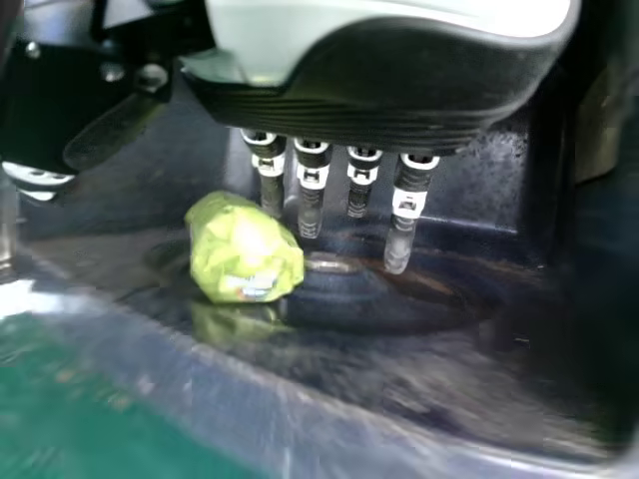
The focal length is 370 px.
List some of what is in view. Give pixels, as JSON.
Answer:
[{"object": "packet", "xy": [242, 250]}]

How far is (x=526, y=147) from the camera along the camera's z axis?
12.48 inches

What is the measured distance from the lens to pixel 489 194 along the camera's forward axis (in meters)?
0.334

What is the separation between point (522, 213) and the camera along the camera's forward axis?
32.4cm

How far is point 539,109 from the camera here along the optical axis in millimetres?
307
